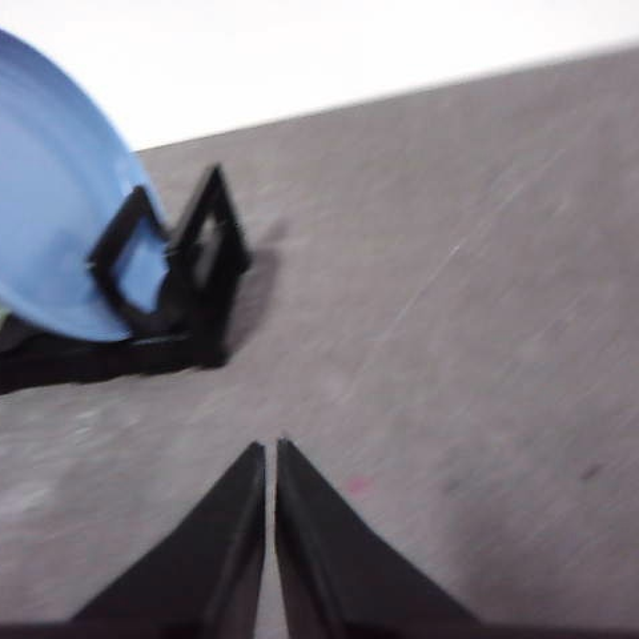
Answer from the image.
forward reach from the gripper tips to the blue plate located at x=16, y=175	10.4 inches
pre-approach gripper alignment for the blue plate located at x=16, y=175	Left by 5.9 inches; up by 0.8 inches
